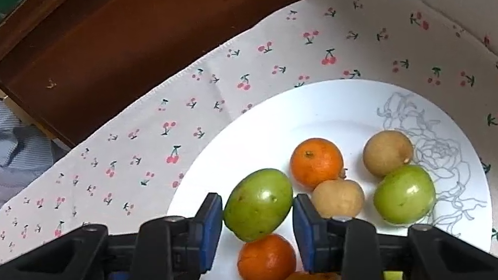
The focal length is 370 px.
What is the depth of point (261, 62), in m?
0.33
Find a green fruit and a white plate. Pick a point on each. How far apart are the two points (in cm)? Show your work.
Green fruit: pixel (258, 203), depth ≈ 14.2 cm
White plate: pixel (344, 111), depth ≈ 24.1 cm
Gap in the image plane ≈ 6.8 cm
Depth gap = 24.1 − 14.2 = 9.9 cm
Total distance = √(gap in the image plane² + depth gap²) = √(6.8² + 9.9²) = 12.0 cm
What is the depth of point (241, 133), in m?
0.27
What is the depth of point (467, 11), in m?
0.18
